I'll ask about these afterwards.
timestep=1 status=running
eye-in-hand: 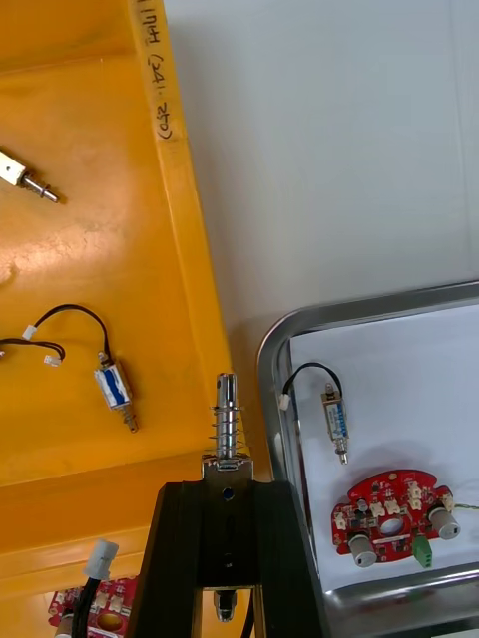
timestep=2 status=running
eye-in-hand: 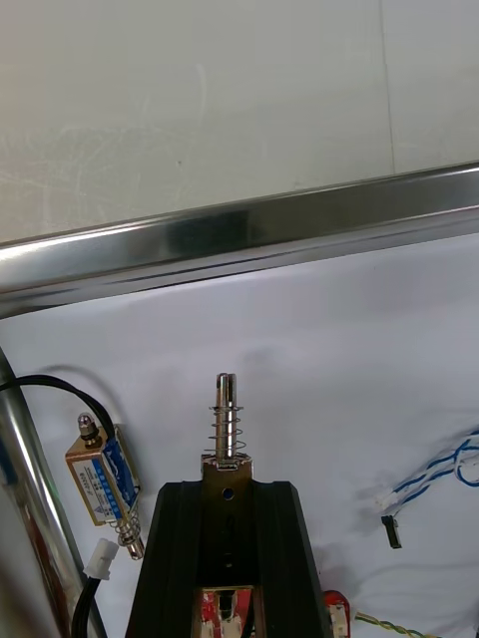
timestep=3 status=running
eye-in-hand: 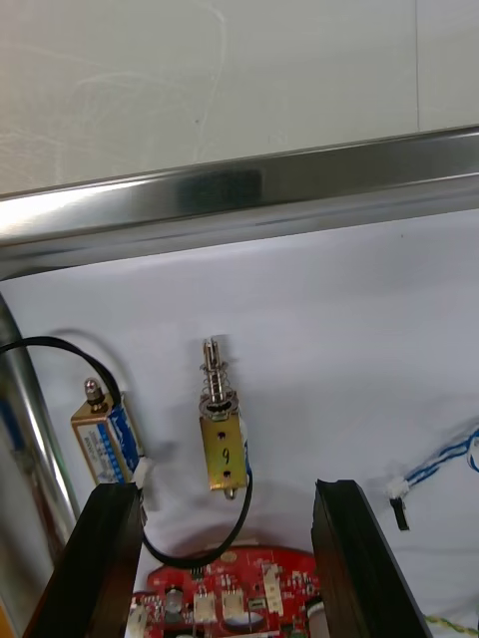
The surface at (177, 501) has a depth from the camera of 0.153 meters.
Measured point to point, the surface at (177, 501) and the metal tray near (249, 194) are 0.122 meters apart.
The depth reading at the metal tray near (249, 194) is 0.092 meters.
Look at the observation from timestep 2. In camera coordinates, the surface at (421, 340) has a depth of 0.140 meters.
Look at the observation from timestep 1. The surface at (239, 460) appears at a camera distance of 0.104 meters.
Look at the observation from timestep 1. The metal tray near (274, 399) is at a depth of 0.249 meters.
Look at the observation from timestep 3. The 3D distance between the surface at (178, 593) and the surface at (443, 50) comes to 0.206 meters.
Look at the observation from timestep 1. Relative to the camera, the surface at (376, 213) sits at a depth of 0.266 meters.
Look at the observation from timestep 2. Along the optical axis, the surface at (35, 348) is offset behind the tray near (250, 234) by 0.033 meters.
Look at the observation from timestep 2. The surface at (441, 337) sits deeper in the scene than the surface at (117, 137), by 0.022 meters.
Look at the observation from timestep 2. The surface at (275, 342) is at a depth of 0.136 meters.
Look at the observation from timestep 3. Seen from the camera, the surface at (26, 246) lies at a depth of 0.099 meters.
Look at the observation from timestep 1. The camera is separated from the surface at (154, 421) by 0.278 meters.
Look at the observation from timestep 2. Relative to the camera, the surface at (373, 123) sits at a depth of 0.122 meters.
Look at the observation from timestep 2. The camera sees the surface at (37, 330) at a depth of 0.129 meters.
